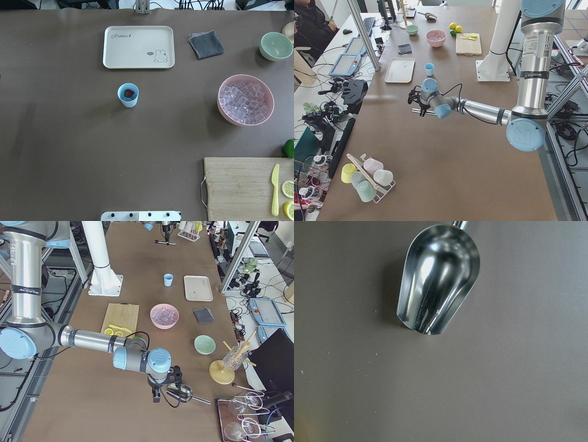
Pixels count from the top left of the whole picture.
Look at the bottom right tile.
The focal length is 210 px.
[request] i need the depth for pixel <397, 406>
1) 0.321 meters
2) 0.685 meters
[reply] 1
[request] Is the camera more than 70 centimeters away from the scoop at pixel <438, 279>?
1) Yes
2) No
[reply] 2
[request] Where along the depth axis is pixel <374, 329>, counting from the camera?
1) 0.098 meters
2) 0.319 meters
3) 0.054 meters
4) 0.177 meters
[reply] 2
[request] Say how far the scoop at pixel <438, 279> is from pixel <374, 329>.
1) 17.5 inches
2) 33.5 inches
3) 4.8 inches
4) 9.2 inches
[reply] 3
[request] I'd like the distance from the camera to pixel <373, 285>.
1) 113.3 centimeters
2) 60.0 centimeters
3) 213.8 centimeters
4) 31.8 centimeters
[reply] 4
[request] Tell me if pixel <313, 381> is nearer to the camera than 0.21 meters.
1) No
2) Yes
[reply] 1
